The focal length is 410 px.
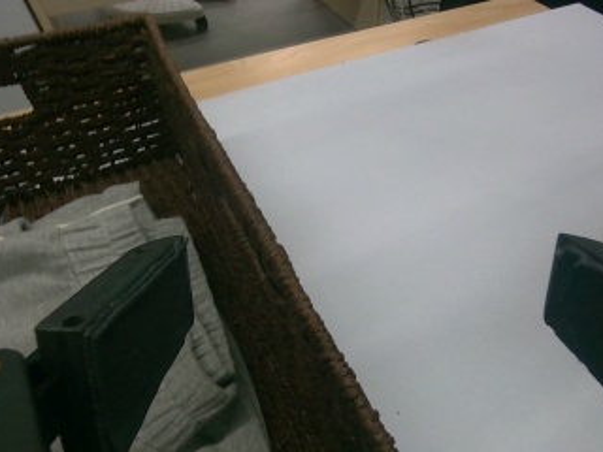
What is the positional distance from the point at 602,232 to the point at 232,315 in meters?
0.294

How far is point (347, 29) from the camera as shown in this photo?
1875 mm

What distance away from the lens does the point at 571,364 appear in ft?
0.807

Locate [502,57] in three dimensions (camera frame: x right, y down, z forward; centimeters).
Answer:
(24.6, -20.7, 48.2)

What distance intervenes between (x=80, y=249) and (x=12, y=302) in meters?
0.046

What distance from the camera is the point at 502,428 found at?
225 millimetres

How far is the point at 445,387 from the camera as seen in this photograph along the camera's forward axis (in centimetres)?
24.2

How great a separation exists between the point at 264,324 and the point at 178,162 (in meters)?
0.195

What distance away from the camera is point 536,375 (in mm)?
243

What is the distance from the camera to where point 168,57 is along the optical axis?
0.845 feet

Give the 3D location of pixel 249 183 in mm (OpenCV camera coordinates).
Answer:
(-44, -36, 356)

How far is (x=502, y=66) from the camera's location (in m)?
0.467

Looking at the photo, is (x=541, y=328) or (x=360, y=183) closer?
(x=541, y=328)

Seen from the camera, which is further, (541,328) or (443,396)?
(541,328)

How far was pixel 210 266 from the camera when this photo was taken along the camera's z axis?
0.977 ft

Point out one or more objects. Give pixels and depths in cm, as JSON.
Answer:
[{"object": "garment", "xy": [17, 283], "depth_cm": 24.7}, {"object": "basket wall", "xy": [253, 283], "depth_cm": 22.6}]

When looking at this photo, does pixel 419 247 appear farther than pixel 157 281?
Yes

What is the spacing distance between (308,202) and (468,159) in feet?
0.518
